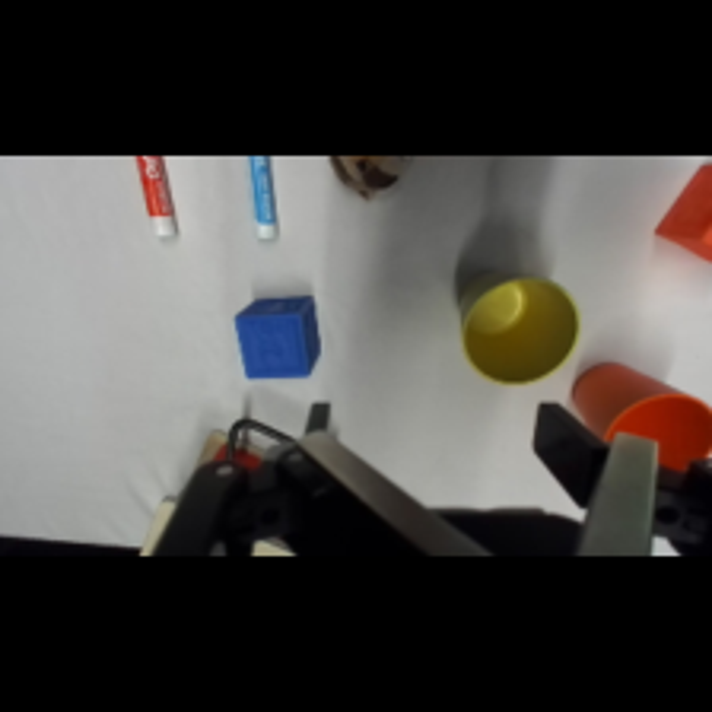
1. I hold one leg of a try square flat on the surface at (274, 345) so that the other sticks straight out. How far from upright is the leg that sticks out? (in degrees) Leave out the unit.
1
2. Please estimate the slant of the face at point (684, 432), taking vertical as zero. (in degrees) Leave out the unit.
16
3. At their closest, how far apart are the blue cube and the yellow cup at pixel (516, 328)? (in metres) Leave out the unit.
0.12
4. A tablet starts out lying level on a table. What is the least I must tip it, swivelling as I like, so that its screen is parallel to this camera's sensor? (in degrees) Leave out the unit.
21
